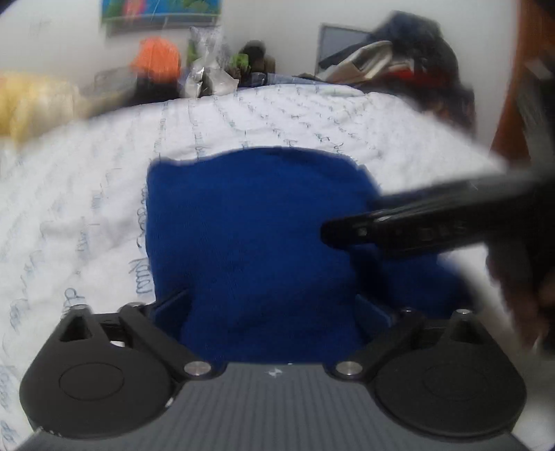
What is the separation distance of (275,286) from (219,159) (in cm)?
17.1

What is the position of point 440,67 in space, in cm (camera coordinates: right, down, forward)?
(111.8, -111.5, 120.0)

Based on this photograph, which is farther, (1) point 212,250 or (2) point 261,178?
(2) point 261,178

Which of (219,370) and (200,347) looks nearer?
(219,370)

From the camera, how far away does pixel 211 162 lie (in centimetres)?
25.6

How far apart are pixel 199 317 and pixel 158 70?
1486 millimetres

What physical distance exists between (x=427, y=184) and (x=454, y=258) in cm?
15.6

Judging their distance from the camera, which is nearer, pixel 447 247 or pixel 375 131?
pixel 447 247

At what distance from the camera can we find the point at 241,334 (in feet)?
0.41

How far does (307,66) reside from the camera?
2.24 metres

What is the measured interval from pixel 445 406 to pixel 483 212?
9.2cm

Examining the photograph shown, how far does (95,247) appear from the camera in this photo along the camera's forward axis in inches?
7.45

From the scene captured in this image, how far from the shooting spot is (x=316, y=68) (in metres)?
2.13

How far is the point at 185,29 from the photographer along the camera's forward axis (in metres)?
1.78

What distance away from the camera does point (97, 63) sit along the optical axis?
54.15 inches

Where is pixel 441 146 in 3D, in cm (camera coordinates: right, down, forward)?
(36.8, -19.2, 45.8)

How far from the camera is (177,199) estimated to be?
7.92 inches

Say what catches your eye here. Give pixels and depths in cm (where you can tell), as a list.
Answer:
- orange bag (158, 62): 112.6 cm
- white patterned bedsheet (242, 117): 48.2 cm
- brown door (504, 138)
- poster (160, 10)
- small dark blue garment (256, 236): 17.1 cm
